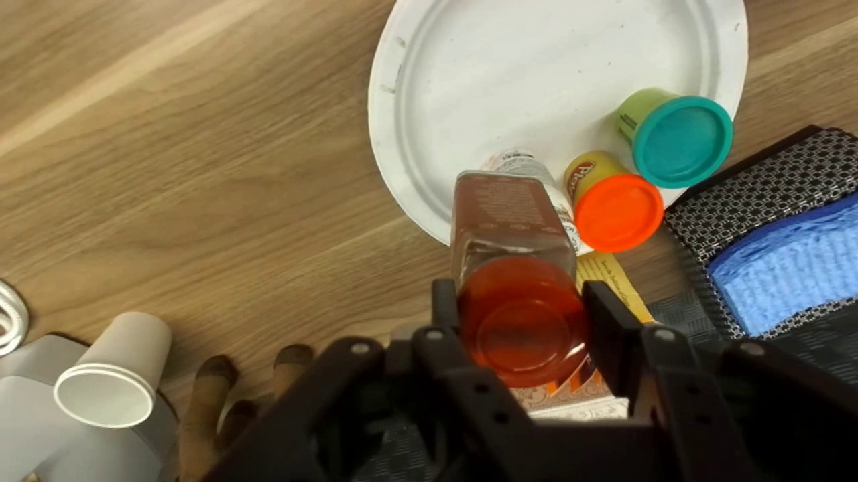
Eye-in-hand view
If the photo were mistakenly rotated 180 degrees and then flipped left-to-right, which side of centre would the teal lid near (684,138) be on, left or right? right
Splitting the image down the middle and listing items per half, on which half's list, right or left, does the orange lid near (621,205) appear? right
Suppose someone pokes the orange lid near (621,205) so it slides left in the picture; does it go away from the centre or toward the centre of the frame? toward the centre
